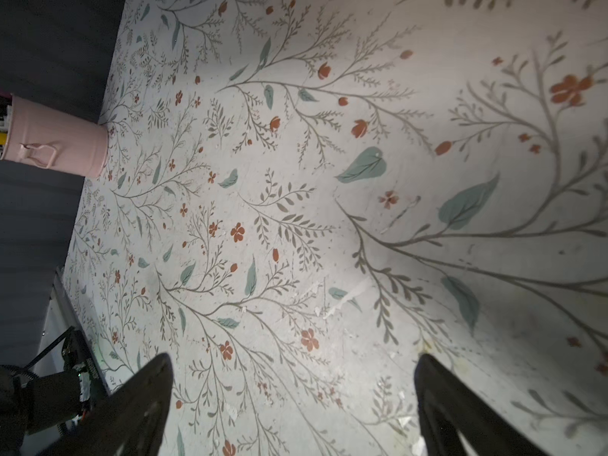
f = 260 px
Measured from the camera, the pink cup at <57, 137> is 14.5 inches away.
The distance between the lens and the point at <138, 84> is 14.8 inches.
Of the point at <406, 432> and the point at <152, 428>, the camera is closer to the point at <152, 428>.
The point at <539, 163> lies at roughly 4.7 inches from the camera.
